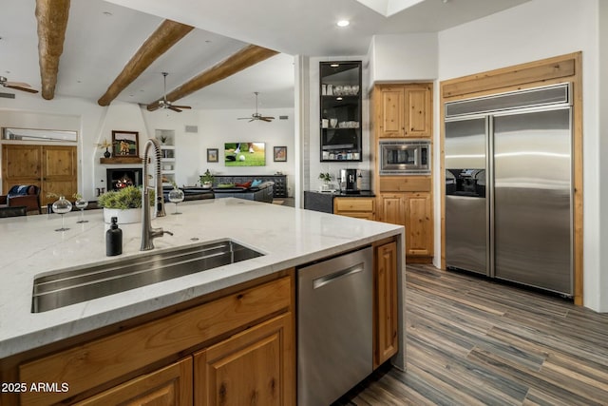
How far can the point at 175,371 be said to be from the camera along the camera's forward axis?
3.11 feet

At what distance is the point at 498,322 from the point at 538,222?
1180mm

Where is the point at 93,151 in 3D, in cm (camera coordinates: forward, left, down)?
(884, 595, -145)

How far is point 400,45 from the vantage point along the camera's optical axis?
3.77m

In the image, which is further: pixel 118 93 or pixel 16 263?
pixel 118 93

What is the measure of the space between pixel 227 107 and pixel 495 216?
29.9 feet

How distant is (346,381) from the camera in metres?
1.56

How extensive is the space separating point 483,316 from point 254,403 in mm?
2199

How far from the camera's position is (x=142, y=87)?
25.1 feet

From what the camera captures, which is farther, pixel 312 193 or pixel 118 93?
pixel 118 93

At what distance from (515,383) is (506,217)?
6.26ft

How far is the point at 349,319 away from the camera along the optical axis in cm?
153

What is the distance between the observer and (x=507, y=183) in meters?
3.18

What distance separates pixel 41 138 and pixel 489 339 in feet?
34.9

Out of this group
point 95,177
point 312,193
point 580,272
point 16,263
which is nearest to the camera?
point 16,263

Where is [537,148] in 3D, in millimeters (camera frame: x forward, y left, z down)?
(2973, -2216, -515)

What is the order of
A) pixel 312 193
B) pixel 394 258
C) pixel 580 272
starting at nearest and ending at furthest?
pixel 394 258, pixel 580 272, pixel 312 193

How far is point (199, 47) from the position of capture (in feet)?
16.6

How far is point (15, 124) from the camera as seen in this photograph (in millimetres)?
7945

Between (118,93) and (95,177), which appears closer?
(118,93)

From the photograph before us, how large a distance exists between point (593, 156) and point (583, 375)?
1848mm

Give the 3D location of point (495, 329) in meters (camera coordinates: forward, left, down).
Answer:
(2.36, -1.45, 0.95)

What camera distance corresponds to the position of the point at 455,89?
359 cm
